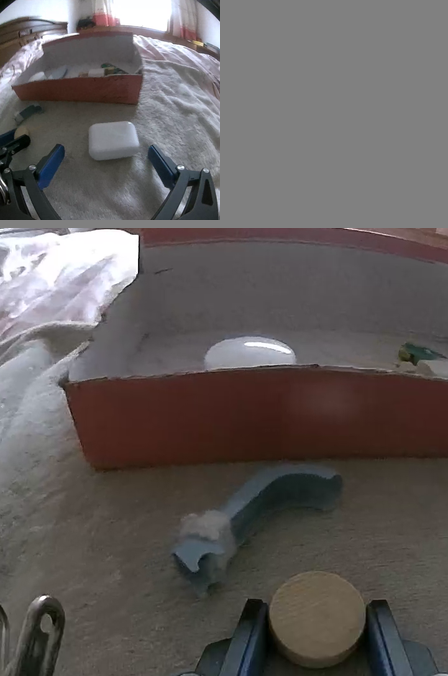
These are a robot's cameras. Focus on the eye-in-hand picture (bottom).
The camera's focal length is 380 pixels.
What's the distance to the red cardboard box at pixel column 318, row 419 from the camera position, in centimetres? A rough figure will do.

16

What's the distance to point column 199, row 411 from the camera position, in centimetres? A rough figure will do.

16

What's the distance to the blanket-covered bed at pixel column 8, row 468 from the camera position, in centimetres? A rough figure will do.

18

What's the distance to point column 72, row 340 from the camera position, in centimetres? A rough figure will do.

31

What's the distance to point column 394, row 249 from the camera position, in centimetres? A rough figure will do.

25

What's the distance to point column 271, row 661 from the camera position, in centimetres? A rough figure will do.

11

